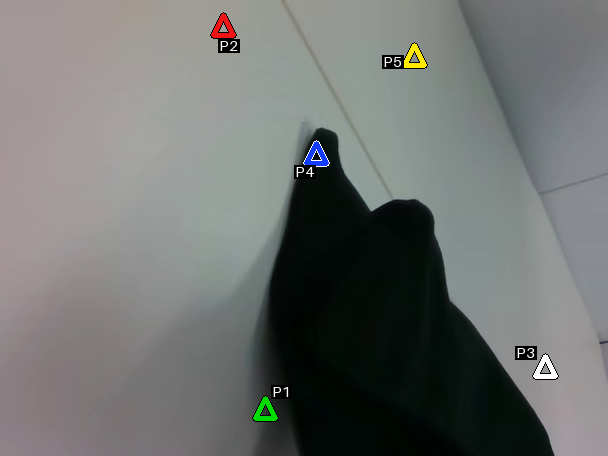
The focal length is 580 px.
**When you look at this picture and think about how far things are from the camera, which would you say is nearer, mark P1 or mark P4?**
mark P1

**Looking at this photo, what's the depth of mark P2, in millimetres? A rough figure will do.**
246

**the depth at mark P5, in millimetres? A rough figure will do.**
517

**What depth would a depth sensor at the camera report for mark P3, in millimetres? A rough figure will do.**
626

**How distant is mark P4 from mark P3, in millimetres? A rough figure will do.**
468

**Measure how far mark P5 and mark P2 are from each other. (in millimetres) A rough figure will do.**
310

